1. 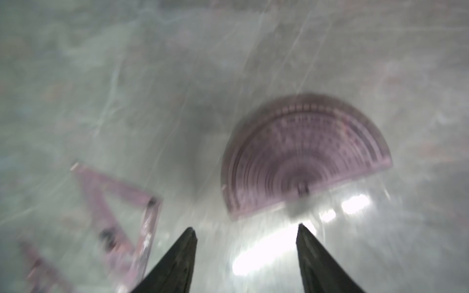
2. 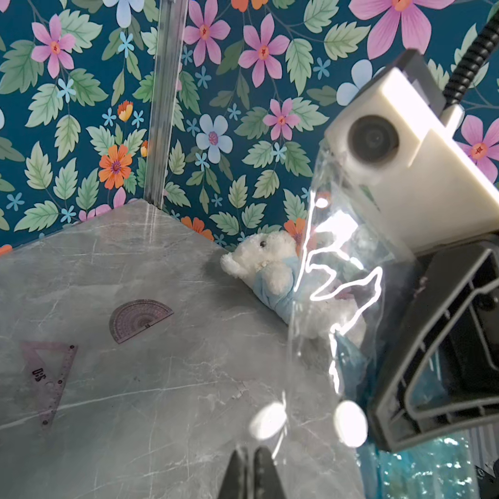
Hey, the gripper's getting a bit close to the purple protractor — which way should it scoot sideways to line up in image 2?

Left

